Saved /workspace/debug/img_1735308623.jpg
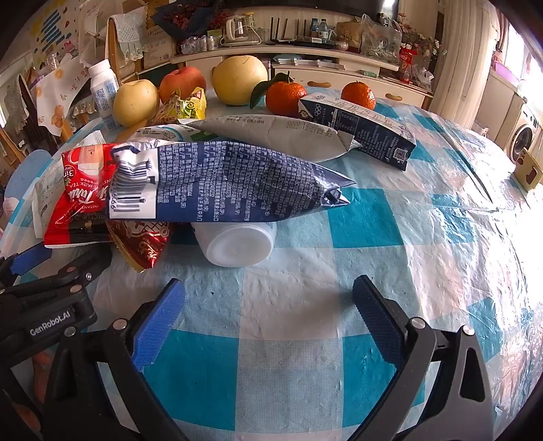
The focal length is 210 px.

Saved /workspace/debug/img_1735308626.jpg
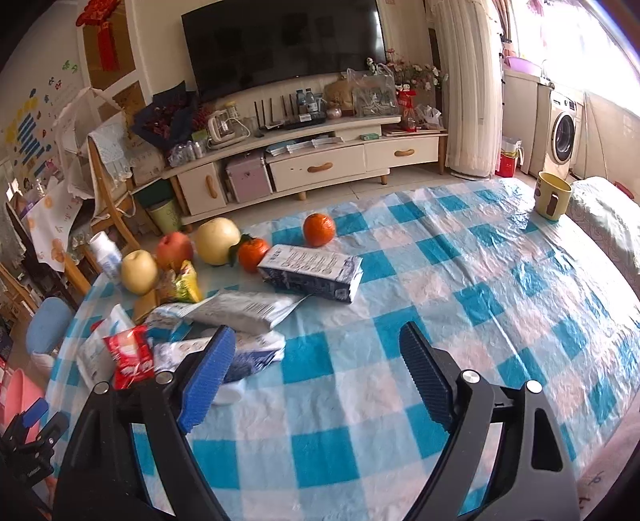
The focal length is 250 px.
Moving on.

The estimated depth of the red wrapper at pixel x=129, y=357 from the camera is 23 cm.
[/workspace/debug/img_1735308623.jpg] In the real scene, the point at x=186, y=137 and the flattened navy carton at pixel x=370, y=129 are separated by 17 cm, point to point.
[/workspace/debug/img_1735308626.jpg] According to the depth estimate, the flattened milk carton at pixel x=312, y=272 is 30 cm from the camera.
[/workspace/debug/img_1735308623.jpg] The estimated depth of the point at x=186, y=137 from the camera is 16 cm.
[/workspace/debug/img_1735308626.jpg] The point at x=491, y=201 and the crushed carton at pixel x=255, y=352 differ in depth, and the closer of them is the crushed carton at pixel x=255, y=352.
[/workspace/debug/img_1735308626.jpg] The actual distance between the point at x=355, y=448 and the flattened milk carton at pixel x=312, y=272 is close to 20 cm.
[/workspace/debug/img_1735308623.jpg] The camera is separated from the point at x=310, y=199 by 10 cm.
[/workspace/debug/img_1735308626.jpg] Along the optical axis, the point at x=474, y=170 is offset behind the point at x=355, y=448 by 113 cm.
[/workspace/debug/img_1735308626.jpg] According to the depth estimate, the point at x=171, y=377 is 7 cm from the camera.
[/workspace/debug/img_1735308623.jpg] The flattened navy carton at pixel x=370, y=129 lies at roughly 17 cm from the camera.
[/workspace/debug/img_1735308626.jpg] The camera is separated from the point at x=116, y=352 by 22 cm.
